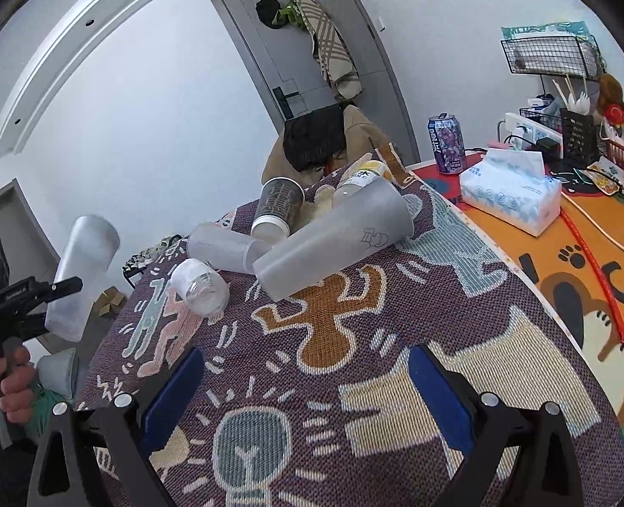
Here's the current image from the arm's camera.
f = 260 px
(1) What's farther from the viewpoint: the spot at pixel column 435, row 349 or the spot at pixel column 188, row 228?
Solution: spot at pixel column 188, row 228
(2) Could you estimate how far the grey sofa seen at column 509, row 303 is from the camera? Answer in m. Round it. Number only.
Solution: Not in frame
(3) Check if the spot at pixel column 187, row 417 is closer to camera than the spot at pixel column 383, row 101. (yes/no)
Solution: Yes
(4) Point to a patterned cloth.
Solution: column 347, row 362
